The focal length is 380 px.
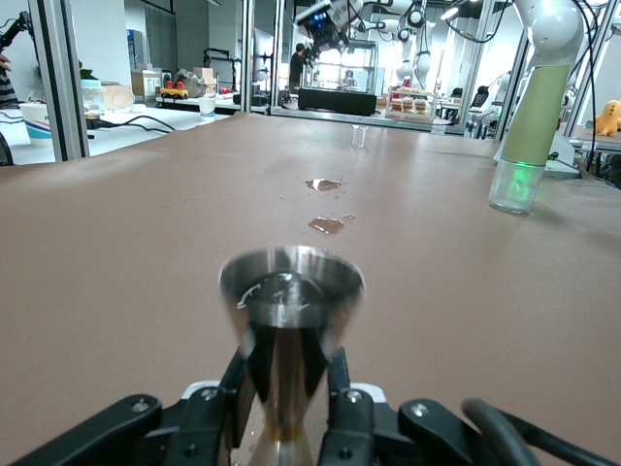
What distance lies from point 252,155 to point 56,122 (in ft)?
1.301

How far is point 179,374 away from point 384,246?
0.965 feet

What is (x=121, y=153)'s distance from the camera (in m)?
0.778

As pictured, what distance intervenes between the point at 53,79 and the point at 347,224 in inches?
19.91

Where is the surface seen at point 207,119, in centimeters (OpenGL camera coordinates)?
(-41.6, 45.8, -146.7)

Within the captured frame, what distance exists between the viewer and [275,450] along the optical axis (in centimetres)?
16.1

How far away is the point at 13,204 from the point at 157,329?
346 millimetres

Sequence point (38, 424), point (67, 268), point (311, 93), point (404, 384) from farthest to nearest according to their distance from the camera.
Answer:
point (311, 93) → point (67, 268) → point (404, 384) → point (38, 424)

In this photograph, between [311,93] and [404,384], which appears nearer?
[404,384]

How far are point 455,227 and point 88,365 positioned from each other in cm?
48.0

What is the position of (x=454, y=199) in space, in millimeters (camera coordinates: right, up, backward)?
(261, 70, -694)

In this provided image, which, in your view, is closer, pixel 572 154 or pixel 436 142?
pixel 572 154

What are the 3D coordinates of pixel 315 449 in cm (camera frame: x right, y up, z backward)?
(0.1, -11.2, -19.7)

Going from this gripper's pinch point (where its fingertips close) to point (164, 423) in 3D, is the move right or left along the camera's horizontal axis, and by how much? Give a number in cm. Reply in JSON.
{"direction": "left", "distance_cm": 3.4}

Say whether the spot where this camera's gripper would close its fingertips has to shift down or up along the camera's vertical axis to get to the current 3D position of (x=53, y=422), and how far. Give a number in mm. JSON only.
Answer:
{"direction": "down", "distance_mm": 36}

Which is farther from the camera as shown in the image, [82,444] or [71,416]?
[71,416]

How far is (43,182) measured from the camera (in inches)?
22.11

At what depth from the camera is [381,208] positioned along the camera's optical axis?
0.602 m

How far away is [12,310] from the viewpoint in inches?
11.01

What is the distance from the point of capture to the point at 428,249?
0.466m

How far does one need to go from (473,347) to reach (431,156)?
915mm

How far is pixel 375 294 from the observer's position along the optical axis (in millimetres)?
354

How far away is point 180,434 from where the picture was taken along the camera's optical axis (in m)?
0.092

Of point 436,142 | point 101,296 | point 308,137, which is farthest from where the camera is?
point 436,142

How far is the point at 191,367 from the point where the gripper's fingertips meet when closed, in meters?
0.108

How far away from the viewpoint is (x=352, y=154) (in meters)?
1.015

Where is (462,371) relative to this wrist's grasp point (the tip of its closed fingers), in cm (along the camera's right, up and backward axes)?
(11.6, -3.3, -10.2)
